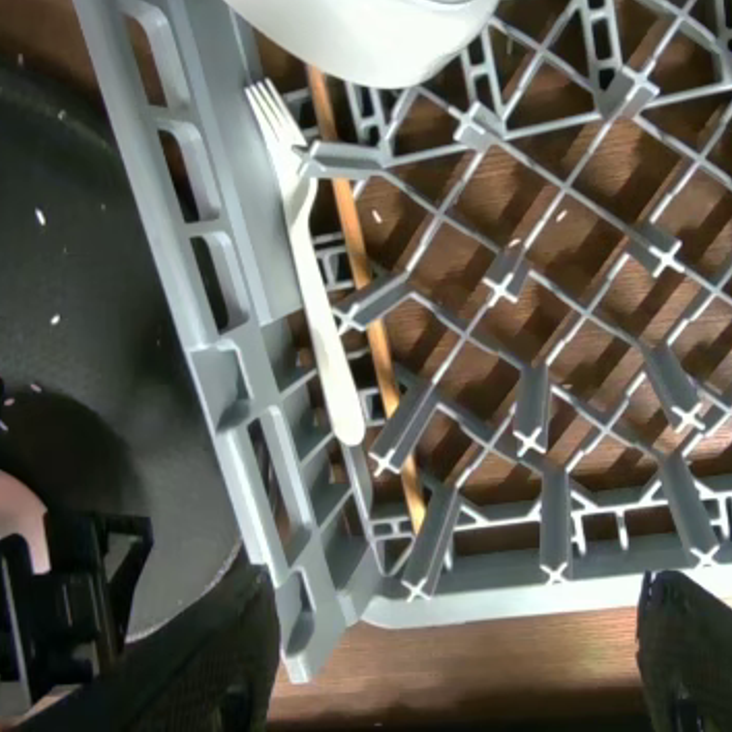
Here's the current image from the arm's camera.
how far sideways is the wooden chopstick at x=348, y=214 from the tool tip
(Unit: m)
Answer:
Approximately 0.049 m to the left.
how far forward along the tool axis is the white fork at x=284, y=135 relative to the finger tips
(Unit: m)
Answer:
It's 0.223 m.
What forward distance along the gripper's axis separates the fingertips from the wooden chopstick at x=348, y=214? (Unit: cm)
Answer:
Around 21.7 cm forward.
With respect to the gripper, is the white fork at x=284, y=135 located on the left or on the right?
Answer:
My answer: left.
